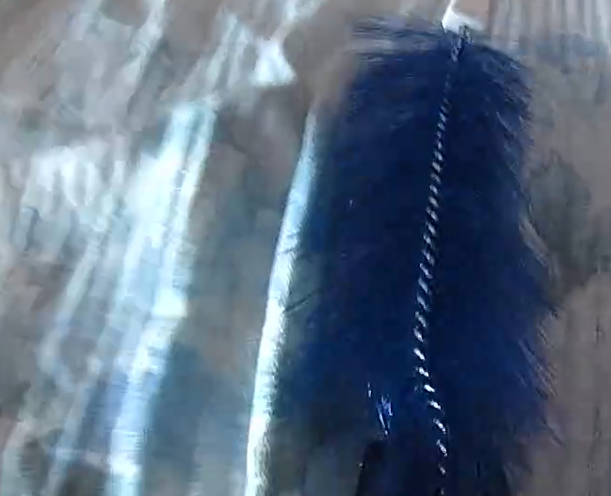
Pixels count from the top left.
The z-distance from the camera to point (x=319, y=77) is 210 mm.
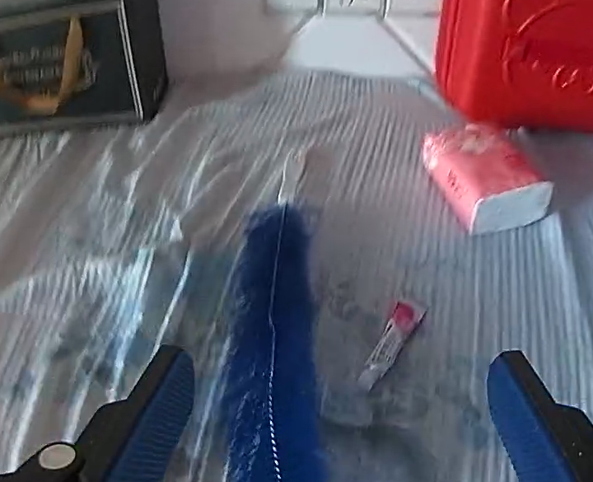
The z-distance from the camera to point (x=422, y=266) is 444 mm.
